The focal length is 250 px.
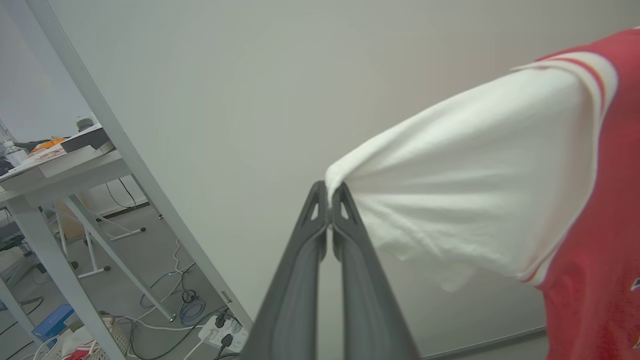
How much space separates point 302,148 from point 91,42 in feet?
0.918

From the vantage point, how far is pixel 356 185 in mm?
111

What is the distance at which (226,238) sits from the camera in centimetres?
39.2

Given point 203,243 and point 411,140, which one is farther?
point 203,243

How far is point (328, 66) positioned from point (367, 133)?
0.098 metres

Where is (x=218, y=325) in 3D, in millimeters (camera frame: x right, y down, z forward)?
(-380, 580, 903)

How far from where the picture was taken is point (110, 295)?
4.398 feet

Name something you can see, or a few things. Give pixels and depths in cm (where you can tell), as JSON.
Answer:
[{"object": "pale wall", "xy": [250, 75], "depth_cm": 28.9}, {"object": "white sleeve", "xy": [475, 190]}, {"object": "slanted white frame bar", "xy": [125, 149], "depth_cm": 33.2}, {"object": "garment", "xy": [600, 209]}, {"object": "power strip", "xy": [219, 332], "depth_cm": 88.3}, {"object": "table", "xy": [90, 176], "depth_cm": 44.8}]

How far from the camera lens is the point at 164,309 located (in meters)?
1.030

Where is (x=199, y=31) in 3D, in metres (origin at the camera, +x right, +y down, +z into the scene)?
(-0.134, -0.158, 0.268)

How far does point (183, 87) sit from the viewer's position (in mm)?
295

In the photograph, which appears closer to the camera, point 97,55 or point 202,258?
point 97,55

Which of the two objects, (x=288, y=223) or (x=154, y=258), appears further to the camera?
(x=154, y=258)

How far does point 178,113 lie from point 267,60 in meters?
0.134

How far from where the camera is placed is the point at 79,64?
11.11 inches

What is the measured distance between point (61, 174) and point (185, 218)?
24.1cm

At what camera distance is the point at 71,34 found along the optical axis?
26.9 cm

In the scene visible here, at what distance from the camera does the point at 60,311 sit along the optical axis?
3.251 feet
